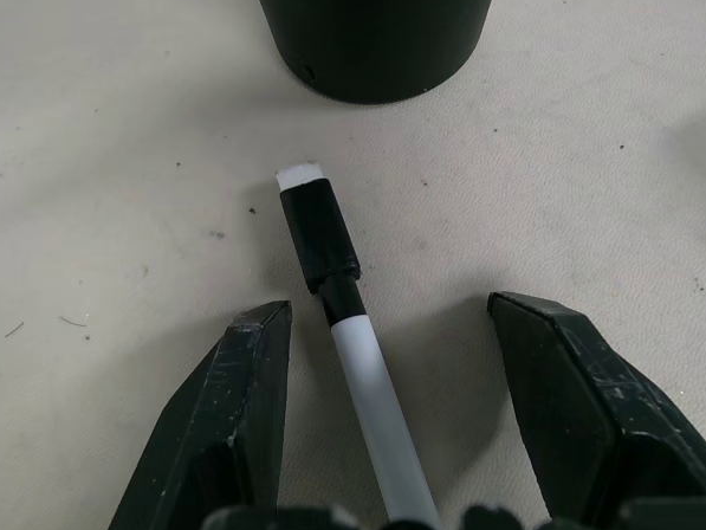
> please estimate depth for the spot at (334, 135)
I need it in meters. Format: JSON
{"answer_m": 0.128}
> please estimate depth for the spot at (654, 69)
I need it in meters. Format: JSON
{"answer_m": 0.128}
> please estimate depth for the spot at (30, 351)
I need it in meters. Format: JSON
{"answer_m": 0.110}
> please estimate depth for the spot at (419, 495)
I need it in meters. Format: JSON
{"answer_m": 0.086}
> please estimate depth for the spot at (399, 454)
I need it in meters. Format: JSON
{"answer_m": 0.088}
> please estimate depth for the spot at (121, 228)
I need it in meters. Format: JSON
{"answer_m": 0.121}
